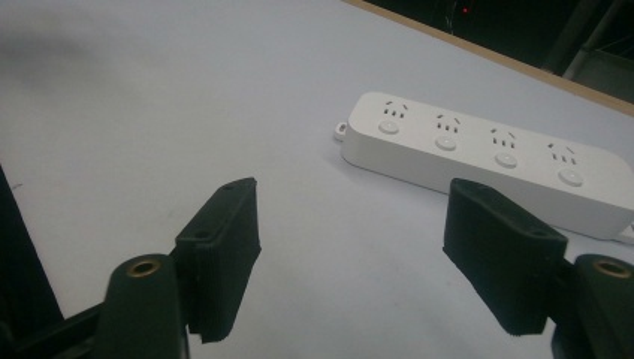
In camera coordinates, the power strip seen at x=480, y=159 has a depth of 22.0 centimeters.
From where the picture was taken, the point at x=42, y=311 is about 14.8 centimeters away.
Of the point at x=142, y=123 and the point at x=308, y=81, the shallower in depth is the point at x=142, y=123.
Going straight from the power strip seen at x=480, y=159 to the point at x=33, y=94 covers 36.4 centimeters.
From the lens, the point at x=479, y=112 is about 32.8 centimeters away.
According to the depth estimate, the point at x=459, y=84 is 36.9 centimeters from the camera.
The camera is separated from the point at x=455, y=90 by 35.8 centimeters.
